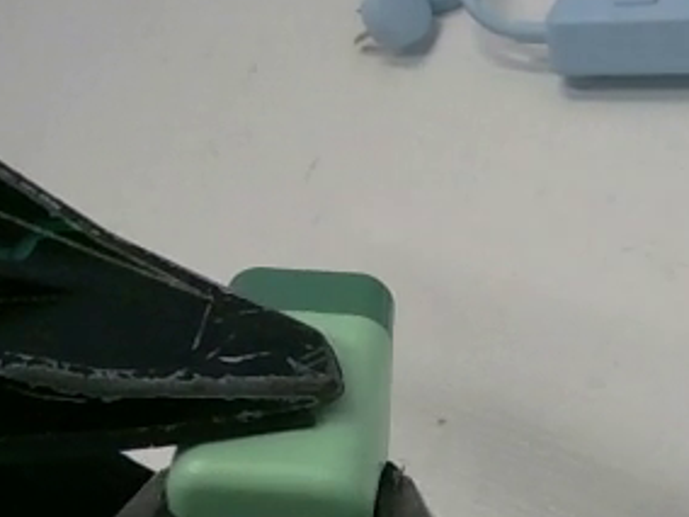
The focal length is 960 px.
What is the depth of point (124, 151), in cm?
53.5
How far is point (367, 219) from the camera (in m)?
0.458
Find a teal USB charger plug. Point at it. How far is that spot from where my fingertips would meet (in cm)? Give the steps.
Where the fingertips would meet: pixel (281, 497), depth ≈ 14.9 cm
Teal USB charger plug: pixel (272, 506), depth ≈ 12.2 cm
Forward = object depth − fingertip depth = 12.2 − 14.9 = -2.7 cm
Right of the fingertips ≈ 0.0 cm
Down from the fingertips ≈ -0.2 cm
Distance = √(forward² + right² + down²) = √((-2.7)² + 0.0² + (-0.2)²) = 2.7 cm
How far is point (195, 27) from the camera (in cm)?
56.9
